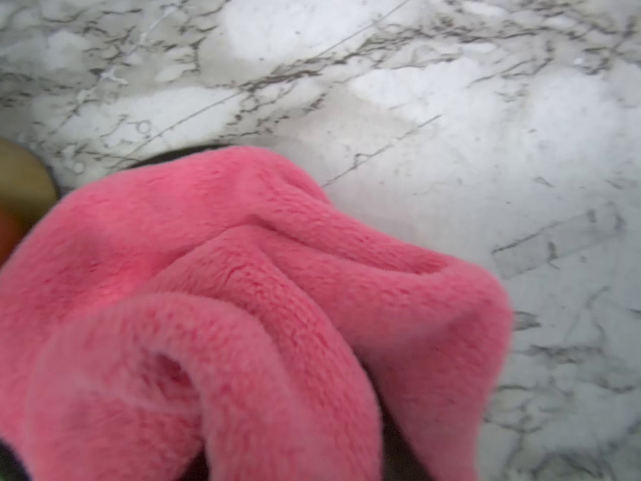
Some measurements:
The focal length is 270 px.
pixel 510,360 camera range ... 10 cm
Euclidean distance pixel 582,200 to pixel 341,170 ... 9 cm
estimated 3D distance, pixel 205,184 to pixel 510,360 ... 12 cm
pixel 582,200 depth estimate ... 11 cm
